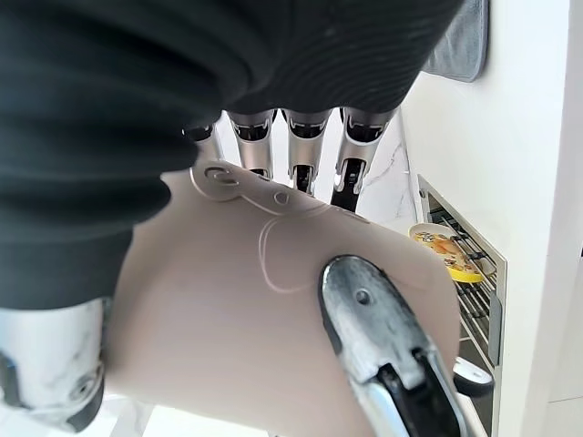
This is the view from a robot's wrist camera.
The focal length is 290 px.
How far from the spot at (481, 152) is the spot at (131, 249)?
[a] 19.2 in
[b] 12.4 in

[a]

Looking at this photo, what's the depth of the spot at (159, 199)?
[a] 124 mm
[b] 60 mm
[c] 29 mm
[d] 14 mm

[b]

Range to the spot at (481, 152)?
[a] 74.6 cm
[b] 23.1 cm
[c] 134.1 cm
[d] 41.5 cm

[d]

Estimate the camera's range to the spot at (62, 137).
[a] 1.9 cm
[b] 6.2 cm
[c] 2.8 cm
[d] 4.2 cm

[d]

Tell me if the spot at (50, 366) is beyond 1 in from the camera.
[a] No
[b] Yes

[b]

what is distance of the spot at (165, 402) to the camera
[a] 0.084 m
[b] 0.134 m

[a]

